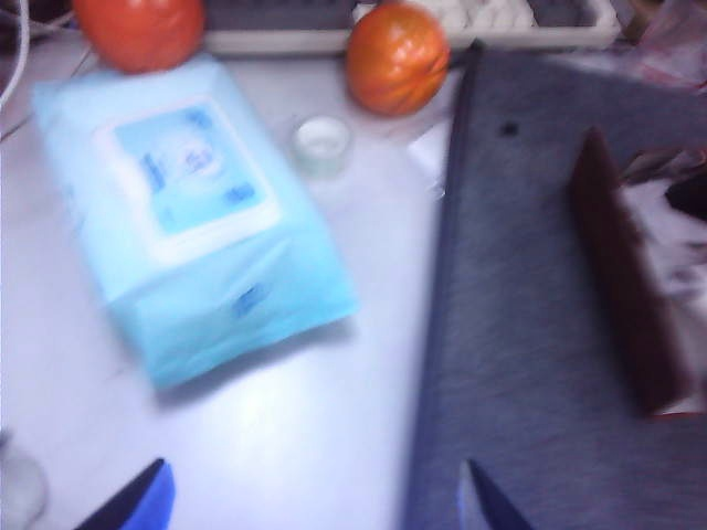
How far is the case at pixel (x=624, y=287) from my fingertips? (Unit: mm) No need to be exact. Approx. 246 millimeters
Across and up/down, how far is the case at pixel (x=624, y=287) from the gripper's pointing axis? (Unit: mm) Right: 154 millimeters, down: 68 millimeters
